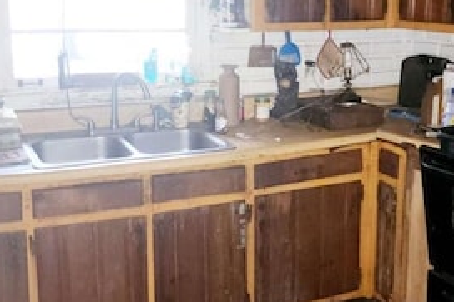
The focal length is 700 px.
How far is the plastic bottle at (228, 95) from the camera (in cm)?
327.9
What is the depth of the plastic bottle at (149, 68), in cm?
320.9
